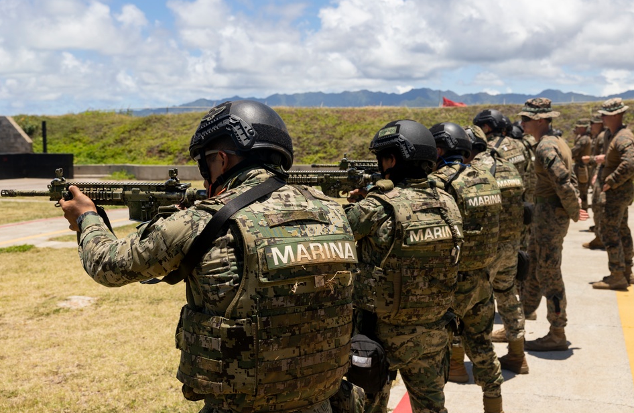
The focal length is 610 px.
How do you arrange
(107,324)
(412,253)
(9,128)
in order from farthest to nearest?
(9,128) → (107,324) → (412,253)

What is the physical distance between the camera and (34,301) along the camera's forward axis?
8153 mm

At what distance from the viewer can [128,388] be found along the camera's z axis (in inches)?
213

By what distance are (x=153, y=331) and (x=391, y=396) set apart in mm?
2989

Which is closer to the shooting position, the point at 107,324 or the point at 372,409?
the point at 372,409

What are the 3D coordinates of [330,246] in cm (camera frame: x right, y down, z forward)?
(6, 17, 259)

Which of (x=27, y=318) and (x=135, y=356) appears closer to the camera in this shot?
(x=135, y=356)

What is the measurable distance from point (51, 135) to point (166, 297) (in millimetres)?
33780

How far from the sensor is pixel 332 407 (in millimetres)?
2841

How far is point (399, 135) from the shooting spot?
153 inches

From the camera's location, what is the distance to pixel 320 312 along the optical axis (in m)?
2.57

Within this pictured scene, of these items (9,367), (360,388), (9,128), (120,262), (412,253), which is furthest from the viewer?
(9,128)

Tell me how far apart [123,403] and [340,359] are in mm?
3111

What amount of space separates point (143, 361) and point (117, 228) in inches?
348

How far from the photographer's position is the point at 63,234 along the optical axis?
13571 mm

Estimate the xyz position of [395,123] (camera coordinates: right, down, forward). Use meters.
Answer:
(0.53, -0.56, 4.07)

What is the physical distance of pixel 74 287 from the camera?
8.90 meters

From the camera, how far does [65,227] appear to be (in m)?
14.5

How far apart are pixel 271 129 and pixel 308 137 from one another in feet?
105

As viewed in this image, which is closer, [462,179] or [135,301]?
[462,179]

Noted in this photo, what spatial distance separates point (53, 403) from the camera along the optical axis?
5072 mm

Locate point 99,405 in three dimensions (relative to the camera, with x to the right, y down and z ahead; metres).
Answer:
(-1.81, 1.66, 5.06)

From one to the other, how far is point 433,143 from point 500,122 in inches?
140
